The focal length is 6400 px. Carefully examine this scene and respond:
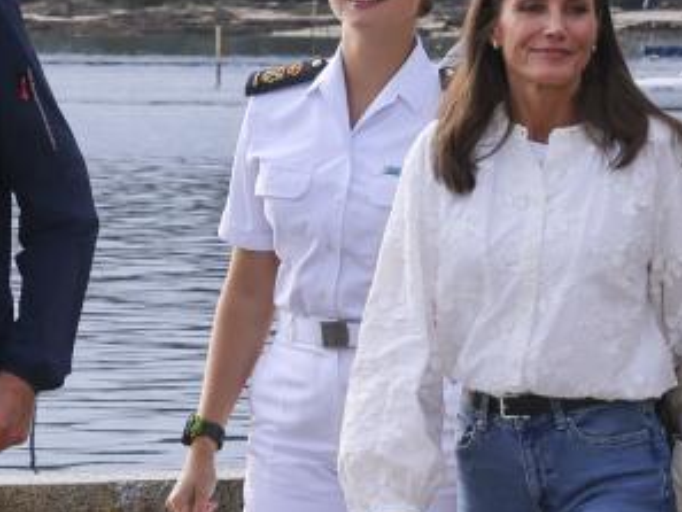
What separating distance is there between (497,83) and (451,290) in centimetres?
38

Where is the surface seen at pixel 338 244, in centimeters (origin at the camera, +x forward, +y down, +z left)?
(1022, -2, 0)

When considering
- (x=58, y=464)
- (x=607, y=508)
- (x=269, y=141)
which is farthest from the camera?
(x=58, y=464)

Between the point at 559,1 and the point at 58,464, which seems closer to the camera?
the point at 559,1

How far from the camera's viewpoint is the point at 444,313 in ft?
30.3

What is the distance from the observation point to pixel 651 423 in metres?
9.06

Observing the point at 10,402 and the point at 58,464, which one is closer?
the point at 10,402

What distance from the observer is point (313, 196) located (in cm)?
1034

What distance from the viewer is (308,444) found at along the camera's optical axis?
10027mm

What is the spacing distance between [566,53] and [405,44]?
124 centimetres

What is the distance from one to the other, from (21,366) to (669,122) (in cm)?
104

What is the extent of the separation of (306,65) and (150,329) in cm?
5436

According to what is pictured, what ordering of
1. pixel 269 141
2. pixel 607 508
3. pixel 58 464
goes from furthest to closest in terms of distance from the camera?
pixel 58 464, pixel 269 141, pixel 607 508

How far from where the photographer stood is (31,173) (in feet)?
31.7

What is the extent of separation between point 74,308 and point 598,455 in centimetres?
106

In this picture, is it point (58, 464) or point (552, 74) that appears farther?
point (58, 464)

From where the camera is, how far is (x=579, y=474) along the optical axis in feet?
29.5

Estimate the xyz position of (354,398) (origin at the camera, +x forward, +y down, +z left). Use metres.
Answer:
(9.30, 0.21, -0.02)

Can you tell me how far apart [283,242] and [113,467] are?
111 feet

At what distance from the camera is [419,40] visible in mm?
10627

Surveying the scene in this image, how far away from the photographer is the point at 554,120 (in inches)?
370

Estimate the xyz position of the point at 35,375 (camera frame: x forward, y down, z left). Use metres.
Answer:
(9.54, 0.18, 0.46)

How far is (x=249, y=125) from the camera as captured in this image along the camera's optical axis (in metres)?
10.6
